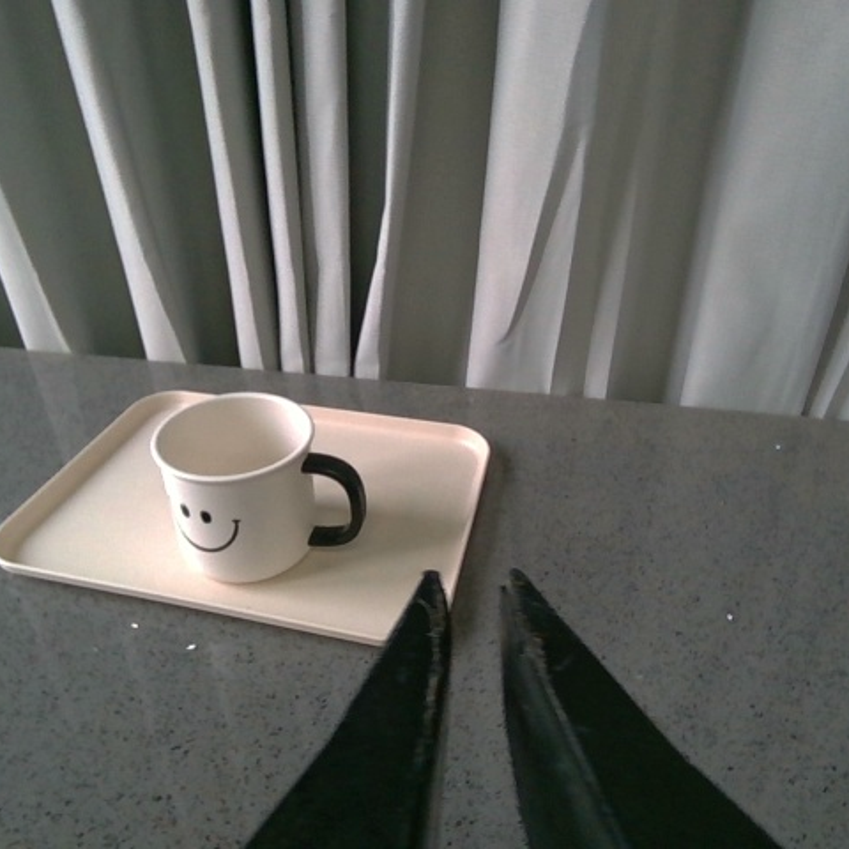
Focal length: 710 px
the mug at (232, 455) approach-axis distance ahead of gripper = 13 inches
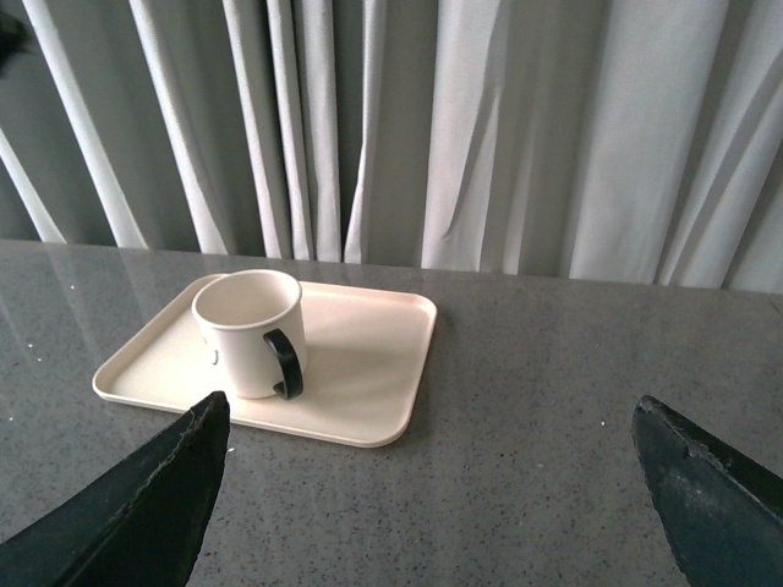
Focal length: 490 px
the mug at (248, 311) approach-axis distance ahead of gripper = 12 inches
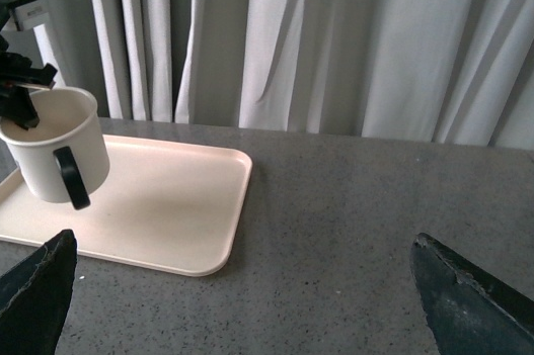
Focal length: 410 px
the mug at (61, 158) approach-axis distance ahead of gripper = 9 inches
